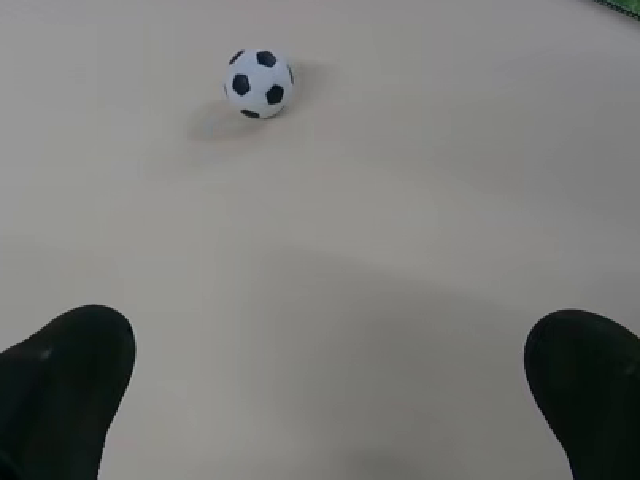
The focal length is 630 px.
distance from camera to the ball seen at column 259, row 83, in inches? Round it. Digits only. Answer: 9
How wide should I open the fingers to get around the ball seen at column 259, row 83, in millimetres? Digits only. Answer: 24
